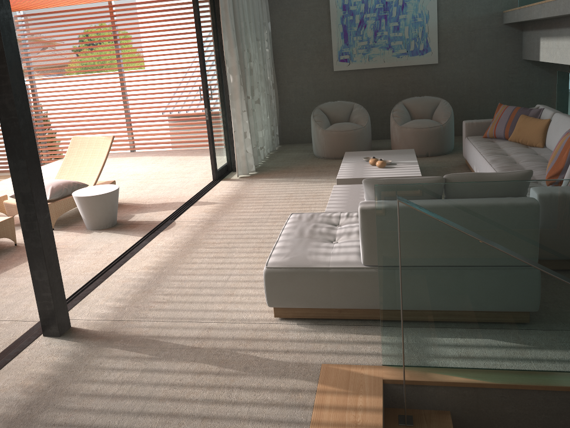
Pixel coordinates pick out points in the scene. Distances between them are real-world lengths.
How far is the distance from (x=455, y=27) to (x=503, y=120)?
285 centimetres

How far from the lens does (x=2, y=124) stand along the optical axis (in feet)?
9.77

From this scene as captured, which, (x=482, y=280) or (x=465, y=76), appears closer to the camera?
(x=482, y=280)

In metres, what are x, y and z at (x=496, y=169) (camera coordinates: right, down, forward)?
(1.99, -0.42, 4.87)

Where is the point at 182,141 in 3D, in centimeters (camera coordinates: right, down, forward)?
(-194, -137, 972)

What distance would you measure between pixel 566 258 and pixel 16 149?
299cm

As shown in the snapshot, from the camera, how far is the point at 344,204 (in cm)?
471

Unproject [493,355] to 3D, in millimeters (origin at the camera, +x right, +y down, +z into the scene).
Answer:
(1042, 705, 2672)

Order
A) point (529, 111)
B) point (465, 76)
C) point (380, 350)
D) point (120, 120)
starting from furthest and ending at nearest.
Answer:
point (120, 120) → point (465, 76) → point (529, 111) → point (380, 350)

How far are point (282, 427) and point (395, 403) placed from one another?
65 centimetres

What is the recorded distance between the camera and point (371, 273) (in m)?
3.09

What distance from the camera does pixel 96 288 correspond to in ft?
13.2

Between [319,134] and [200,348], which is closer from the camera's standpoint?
[200,348]

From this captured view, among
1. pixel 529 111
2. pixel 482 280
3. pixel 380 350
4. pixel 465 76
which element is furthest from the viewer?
pixel 465 76

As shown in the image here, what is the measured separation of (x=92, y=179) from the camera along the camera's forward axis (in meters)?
6.10

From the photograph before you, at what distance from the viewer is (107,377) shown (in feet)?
9.57

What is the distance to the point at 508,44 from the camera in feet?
26.6

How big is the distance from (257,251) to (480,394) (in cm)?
226

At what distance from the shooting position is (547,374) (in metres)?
2.63

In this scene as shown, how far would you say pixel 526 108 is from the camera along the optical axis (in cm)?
597

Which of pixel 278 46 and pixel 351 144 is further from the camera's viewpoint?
pixel 278 46

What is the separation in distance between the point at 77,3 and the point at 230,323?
7906mm

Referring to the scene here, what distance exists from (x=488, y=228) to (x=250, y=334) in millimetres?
1532
